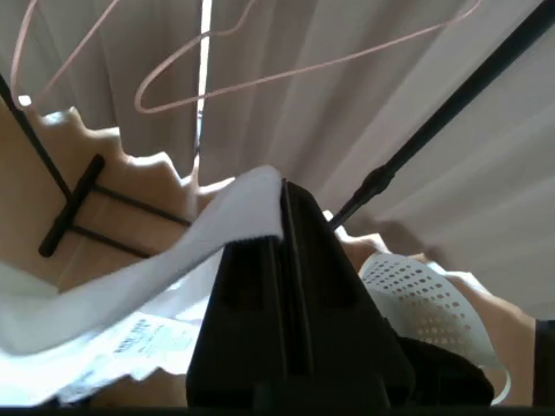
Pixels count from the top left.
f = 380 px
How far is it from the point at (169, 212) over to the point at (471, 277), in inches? Around 45.7 inches, point to point.
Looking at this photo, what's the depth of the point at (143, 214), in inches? The camera is 52.3 inches from the point at (143, 214).
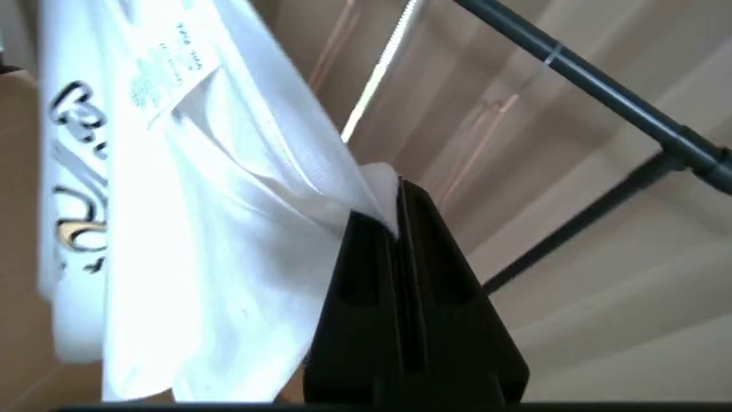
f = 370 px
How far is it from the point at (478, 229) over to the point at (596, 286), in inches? Around 10.5 inches, point to point.
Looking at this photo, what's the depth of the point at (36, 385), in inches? The camera is 38.4 inches from the point at (36, 385).
